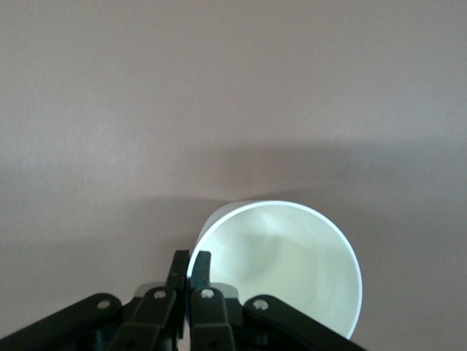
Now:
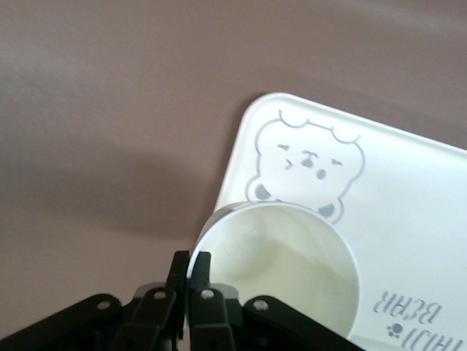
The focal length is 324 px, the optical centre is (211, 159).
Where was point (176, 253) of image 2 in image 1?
on the gripper
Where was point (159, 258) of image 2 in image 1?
out of view
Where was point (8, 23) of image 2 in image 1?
[346, 40]
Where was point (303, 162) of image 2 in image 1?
out of view
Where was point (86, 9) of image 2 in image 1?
[425, 1]
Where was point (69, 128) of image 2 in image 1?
[436, 138]
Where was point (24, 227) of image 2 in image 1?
[409, 268]
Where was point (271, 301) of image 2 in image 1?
on the gripper
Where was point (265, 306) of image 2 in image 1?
on the gripper
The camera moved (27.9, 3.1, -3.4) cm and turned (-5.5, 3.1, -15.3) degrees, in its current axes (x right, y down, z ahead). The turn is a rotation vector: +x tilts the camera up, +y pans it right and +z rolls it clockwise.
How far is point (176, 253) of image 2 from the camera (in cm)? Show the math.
In image 1: it moves with the camera, so can't triangulate
Depth: about 15.9 cm
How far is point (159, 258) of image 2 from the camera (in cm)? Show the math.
In image 1: out of view, so can't triangulate
Depth: about 29.7 cm
